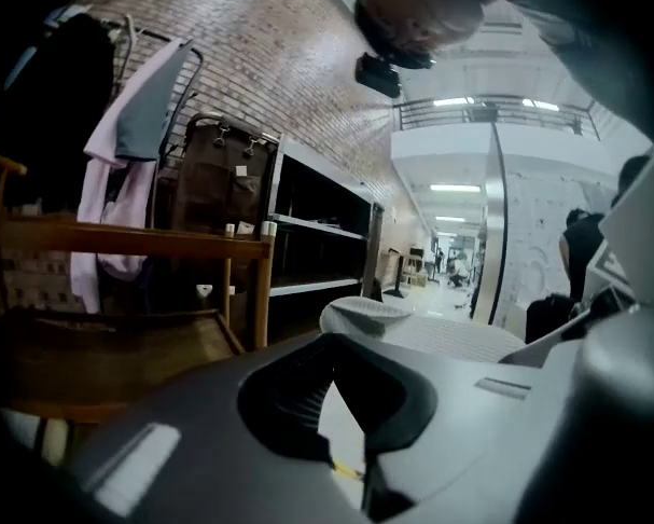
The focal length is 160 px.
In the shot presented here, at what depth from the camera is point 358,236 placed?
1021mm

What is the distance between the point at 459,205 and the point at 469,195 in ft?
2.276

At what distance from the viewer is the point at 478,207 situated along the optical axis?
11.883ft

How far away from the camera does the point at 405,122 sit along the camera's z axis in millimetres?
2715

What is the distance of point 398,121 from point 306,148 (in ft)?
12.943

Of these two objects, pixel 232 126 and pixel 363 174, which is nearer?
pixel 232 126

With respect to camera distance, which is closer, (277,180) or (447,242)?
(277,180)

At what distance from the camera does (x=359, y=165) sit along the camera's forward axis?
1.818m

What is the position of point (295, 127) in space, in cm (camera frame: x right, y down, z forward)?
(-25.0, -104.0, 103.1)

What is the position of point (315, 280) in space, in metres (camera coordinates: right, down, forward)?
(-0.064, 0.102, 0.868)

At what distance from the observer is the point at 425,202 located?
15.018 feet

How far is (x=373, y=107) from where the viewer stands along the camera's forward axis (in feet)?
6.196

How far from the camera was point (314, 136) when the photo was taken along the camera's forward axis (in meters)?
1.188

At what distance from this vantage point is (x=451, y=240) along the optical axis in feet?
12.983

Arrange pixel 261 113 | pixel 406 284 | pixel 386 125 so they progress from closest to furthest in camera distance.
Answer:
pixel 261 113
pixel 386 125
pixel 406 284

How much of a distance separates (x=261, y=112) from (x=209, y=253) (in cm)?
121.1

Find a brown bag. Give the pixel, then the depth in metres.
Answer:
(220,187), 0.406 metres

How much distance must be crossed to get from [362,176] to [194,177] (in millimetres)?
1961
